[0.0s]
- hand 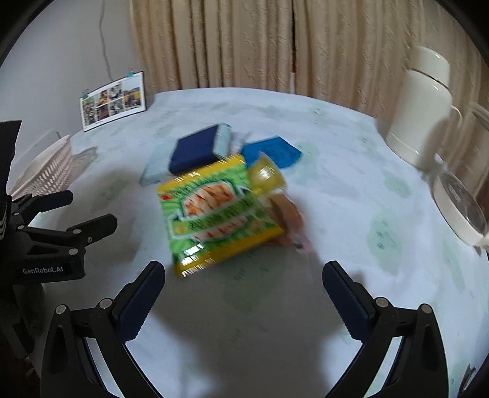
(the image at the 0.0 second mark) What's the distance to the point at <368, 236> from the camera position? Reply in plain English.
15.2 cm or so.
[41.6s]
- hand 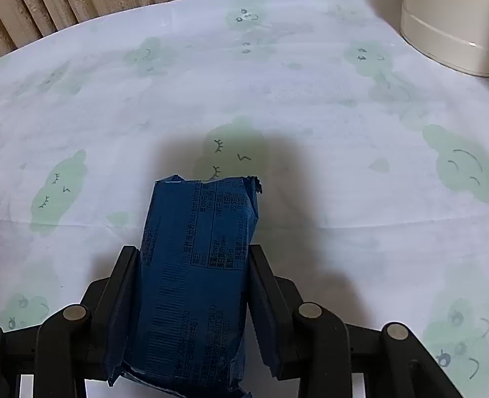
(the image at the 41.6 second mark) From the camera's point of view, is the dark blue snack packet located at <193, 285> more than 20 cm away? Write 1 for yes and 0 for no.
0
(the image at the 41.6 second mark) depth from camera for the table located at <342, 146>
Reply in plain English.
I'd say 17.3 cm.
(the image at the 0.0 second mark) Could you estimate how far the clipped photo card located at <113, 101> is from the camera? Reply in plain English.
Roughly 44.4 cm from the viewpoint.
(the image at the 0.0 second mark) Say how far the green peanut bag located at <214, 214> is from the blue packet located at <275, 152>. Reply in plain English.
Approximately 12.0 cm.
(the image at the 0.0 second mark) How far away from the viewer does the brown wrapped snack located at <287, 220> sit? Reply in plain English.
14.5 cm.
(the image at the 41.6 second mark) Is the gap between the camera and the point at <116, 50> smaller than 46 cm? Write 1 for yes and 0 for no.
1
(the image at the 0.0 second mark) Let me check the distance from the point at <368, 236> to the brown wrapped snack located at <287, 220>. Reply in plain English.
It comes to 8.9 cm.
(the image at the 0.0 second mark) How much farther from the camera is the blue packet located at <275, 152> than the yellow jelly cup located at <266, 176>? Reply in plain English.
Roughly 4.3 cm farther from the camera.
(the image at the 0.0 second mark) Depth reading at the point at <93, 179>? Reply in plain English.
24.0 cm or so.
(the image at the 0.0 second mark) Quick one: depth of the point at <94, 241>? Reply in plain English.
11.2 cm.
